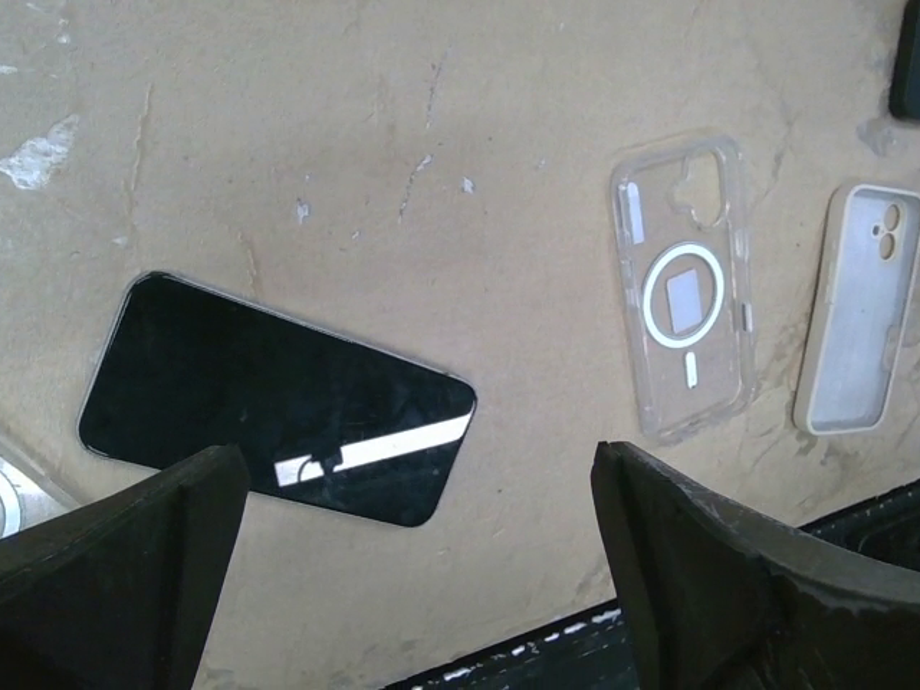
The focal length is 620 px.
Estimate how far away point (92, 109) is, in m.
0.202
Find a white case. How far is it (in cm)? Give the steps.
Pixel: (877, 214)
Edge pixels: (839, 433), (882, 186)
Span in pixels = √((882 - 839)² + (433 - 186)²) = 251 px
Actual span ≈ 15.5 cm
Distance from the camera = focal length · actual span / span in pixels = 620 · 15.5 / 251 = 38.3 cm
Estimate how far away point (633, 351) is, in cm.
31.7
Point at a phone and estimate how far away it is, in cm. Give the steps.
Pixel: (222, 374)
Edge pixels: (105, 353), (446, 477)
Span in pixels = √((446 - 105)² + (477 - 353)²) = 363 px
Actual span ≈ 14.4 cm
Distance from the camera = focal length · actual span / span in pixels = 620 · 14.4 / 363 = 24.6 cm
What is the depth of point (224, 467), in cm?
13.3
